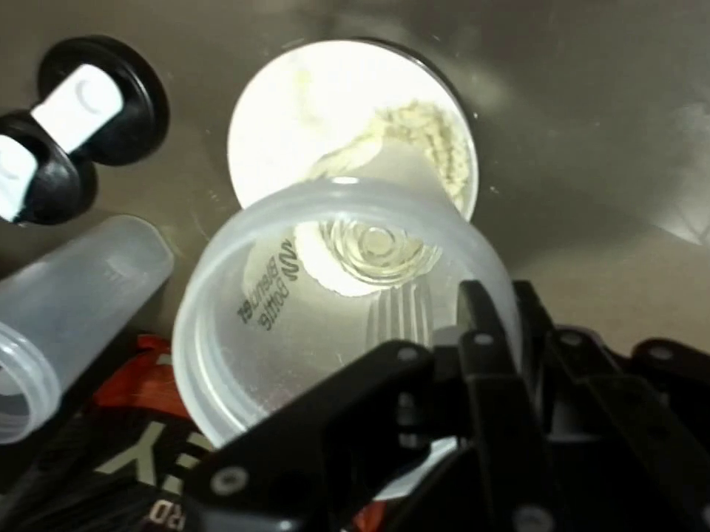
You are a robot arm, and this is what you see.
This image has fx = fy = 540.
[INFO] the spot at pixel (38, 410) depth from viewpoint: 353mm.
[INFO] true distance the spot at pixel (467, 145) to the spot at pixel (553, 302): 186mm.
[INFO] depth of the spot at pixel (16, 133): 429mm.
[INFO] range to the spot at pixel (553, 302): 446mm.
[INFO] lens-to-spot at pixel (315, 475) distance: 88mm.
